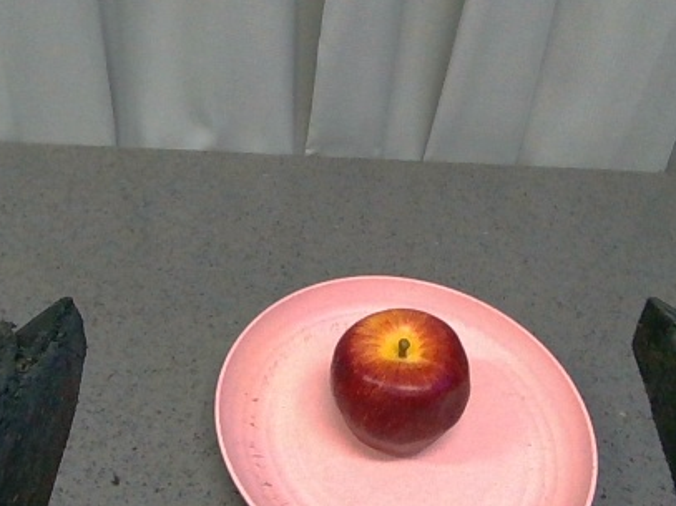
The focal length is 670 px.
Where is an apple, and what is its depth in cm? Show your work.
Position in the image: (401, 367)
Edges: (369, 315), (433, 442)
Size in the image = √((433 - 369)² + (442 - 315)²) = 142 px
Real size ≈ 7.9 cm
Distance from the camera = focal length · real size / size in the image = 670 · 7.9 / 142 = 37.3 cm
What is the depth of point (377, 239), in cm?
58.5
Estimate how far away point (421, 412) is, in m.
0.36
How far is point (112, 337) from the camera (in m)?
0.47
